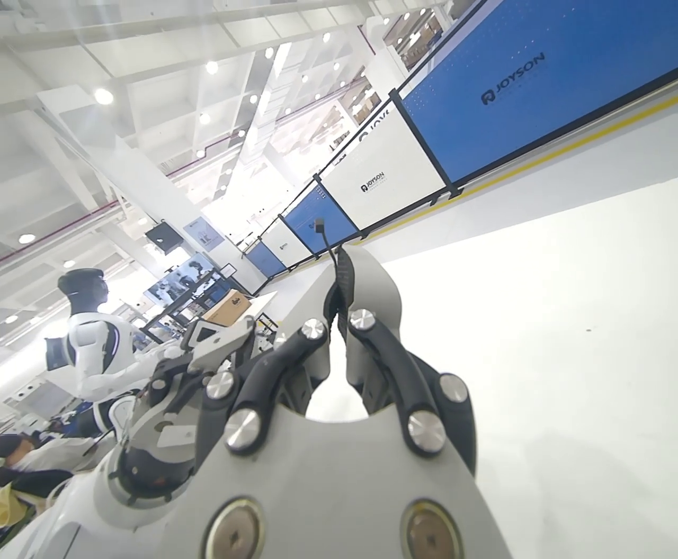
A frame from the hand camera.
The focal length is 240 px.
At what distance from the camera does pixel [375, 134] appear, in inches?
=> 96.1 inches
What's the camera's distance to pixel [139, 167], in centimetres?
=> 322.8 centimetres
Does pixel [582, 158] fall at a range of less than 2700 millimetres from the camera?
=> Yep
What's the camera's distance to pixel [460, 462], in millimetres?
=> 53 millimetres
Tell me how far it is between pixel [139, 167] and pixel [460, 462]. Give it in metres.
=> 4.553 metres
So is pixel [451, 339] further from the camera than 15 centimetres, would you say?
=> Yep
